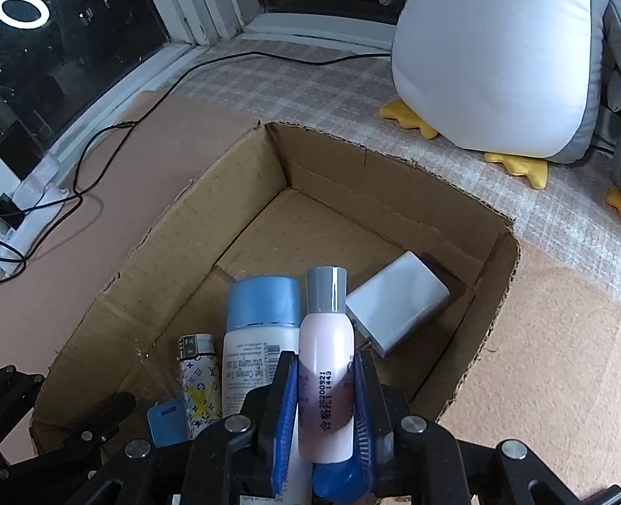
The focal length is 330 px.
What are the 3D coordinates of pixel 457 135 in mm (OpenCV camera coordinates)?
(111, -91, 225)

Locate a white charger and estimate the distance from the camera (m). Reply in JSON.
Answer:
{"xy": [399, 301], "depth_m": 0.159}

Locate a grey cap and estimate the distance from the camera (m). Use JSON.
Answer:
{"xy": [327, 291], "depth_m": 0.116}

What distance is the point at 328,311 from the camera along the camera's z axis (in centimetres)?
11.4

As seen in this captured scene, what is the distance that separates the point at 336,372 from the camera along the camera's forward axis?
0.11m

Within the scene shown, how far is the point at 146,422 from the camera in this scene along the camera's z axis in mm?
177

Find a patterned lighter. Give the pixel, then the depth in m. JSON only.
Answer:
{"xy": [201, 381], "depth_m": 0.170}

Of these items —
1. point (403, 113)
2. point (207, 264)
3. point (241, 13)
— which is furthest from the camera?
point (241, 13)

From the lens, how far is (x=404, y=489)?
0.198 ft

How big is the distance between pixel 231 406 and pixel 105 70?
50.3 cm

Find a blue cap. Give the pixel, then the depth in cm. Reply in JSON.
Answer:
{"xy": [263, 302], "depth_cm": 17.0}

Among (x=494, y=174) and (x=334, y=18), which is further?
(x=334, y=18)

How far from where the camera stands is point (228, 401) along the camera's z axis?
150 mm

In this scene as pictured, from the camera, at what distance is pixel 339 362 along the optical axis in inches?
4.22

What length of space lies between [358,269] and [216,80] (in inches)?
12.81

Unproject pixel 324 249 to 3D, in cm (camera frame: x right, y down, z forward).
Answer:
(0.9, -0.2, 21.0)

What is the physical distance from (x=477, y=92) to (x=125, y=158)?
1.153 feet

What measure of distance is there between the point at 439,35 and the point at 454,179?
0.11 metres

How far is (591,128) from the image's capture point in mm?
168

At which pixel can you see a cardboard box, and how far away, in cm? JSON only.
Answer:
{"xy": [195, 226], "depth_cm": 19.6}

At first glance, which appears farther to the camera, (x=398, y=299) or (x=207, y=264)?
(x=207, y=264)

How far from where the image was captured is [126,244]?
26.0 centimetres
